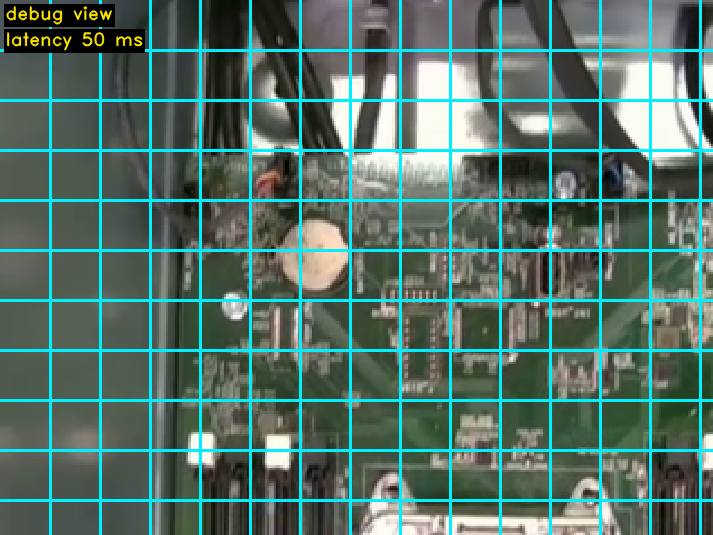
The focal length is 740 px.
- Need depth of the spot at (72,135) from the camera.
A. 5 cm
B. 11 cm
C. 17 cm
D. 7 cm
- C.
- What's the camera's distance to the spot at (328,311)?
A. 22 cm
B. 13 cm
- A.
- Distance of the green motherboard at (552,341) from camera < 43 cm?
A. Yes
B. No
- A.
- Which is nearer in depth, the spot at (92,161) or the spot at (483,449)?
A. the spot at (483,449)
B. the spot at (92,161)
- B.
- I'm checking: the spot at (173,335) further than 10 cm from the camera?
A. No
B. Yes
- B.
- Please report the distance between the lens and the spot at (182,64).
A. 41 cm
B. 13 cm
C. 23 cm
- C.
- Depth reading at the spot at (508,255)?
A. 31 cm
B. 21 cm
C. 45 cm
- B.
